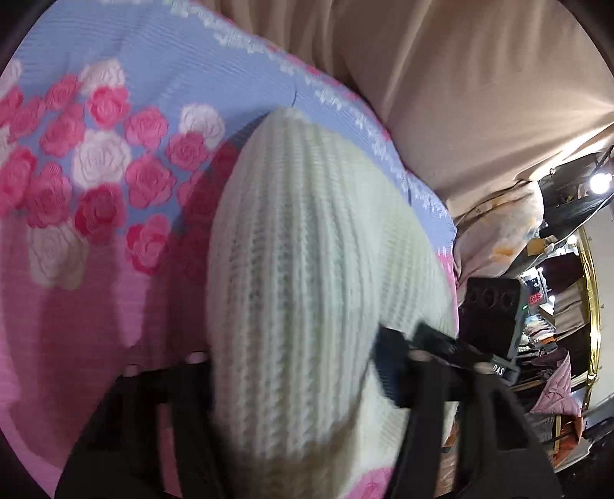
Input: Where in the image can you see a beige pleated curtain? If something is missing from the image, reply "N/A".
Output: column 461, row 84
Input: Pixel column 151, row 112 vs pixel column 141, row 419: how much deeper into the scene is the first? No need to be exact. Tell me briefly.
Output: Measured from the camera, pixel column 151, row 112 sits behind pixel column 141, row 419 by 5 cm.
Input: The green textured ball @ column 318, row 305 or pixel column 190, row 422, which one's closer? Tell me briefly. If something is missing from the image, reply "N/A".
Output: N/A
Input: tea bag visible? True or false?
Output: False
